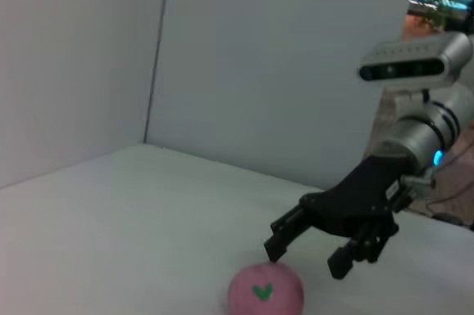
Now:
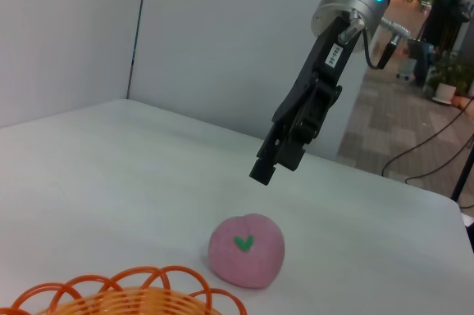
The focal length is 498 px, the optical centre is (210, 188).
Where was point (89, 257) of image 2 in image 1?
[112, 310]
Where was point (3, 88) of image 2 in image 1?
[26, 143]
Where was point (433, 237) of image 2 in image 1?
[454, 274]
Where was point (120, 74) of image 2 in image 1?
[137, 120]
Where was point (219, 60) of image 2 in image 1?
[232, 103]
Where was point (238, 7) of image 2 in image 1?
[248, 52]
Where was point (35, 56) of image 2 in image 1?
[56, 110]
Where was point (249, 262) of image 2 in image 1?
[268, 311]
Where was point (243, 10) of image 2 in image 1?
[254, 54]
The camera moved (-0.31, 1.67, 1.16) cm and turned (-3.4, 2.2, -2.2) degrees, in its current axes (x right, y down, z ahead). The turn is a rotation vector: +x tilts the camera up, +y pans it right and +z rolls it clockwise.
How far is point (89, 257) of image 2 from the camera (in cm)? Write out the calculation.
Same point in image 1: (112, 310)
Lens distortion: small
Corrected for the turn = (112, 310) rotated by (3.4, -2.2, 2.2) degrees = (89, 276)
Shift in y = 276 - 257 = 19 px
Pixels from centre = 276 - 188 = 88 px
Depth = (focal length × move down - pixels from centre × move ahead) / shift = (498 × 1.67 - 88 × 1.16) / 19 = (831.66 - 102.08) / 19 = 729.58 / 19 = 38.4 cm
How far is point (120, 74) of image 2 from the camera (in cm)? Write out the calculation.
Same point in image 1: (137, 120)
Lens distortion: small
Corrected for the turn = (137, 120) rotated by (3.4, -2.2, 2.2) degrees = (120, 86)
Shift in y = 86 - 74 = 12 px
Pixels from centre = 86 - 188 = -102 px
Depth = (focal length × move down - pixels from centre × move ahead) / shift = (498 × 1.67 - (-102) × 1.16) / 12 = (831.66 - (-118.32)) / 12 = 949.98 / 12 = 79.2 cm
